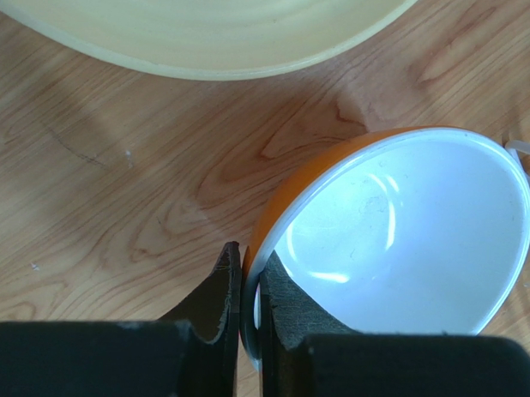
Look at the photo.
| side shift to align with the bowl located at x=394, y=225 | Right: 6.8 centimeters. |
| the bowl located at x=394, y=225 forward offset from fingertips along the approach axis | 2.5 centimeters. |
